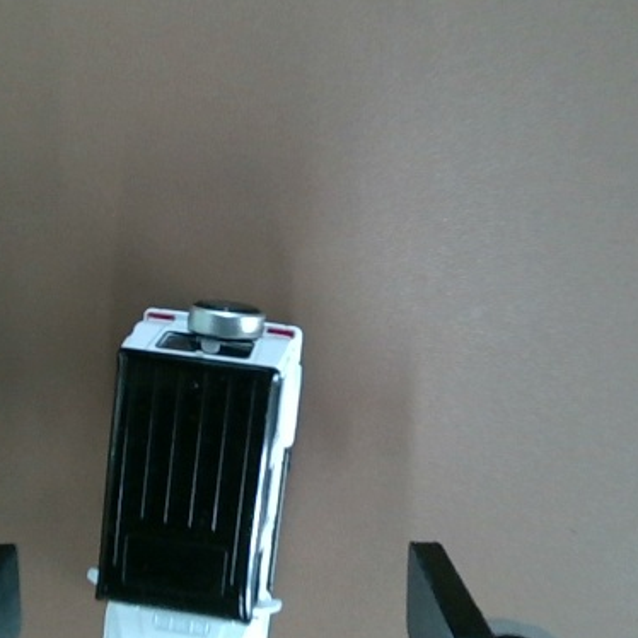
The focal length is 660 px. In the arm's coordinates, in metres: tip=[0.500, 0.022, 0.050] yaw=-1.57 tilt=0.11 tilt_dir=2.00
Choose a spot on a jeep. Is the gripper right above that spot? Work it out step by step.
Jeep: pixel (200, 514)
Spot straight below the gripper: (218, 542)
Offset right in the image ≈ -0.004 m
Offset up in the image ≈ 0.007 m
Image right, in the arm's axes = (cos(yaw), sin(yaw)) = (cos(-1.57), sin(-1.57)) = (0.001, -1.000)
Image up, in the arm's axes = (-sin(yaw), cos(yaw)) = (1.000, 0.001)
Move = offset right × image right + offset up × image up = -0.004 × (0.001, -1.000) + 0.007 × (1.000, 0.001) = (0.007, 0.004) m
Goal = tip + move = (0.500, 0.022) + (0.007, 0.004) = (0.507, 0.026) m
Length of the move = √(0.007² + 0.004²) = 0.008 m
Lined up (within 0.02 m)? 0.008 < 0.02, so yes
